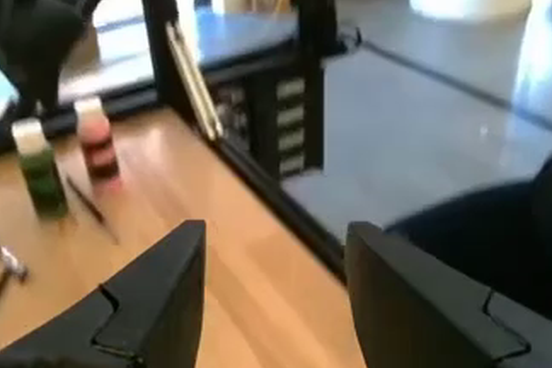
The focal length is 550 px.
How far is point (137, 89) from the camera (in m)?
0.768
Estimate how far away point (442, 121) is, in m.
2.413
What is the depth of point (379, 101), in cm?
262.3
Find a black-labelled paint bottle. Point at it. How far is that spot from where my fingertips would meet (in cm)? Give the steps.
Where the fingertips would meet: pixel (274, 245), depth ≈ 11.0 cm
Black-labelled paint bottle: pixel (34, 150), depth ≈ 52.0 cm
Forward = object depth - fingertip depth = 52.0 - 11.0 = 41.0 cm
Right of the fingertips ≈ -18.8 cm
Down from the fingertips ≈ -1.7 cm
Straight-line distance = √(forward² + right² + down²) = √(41.0² + (-18.8)² + (-1.7)²) = 45.1 cm
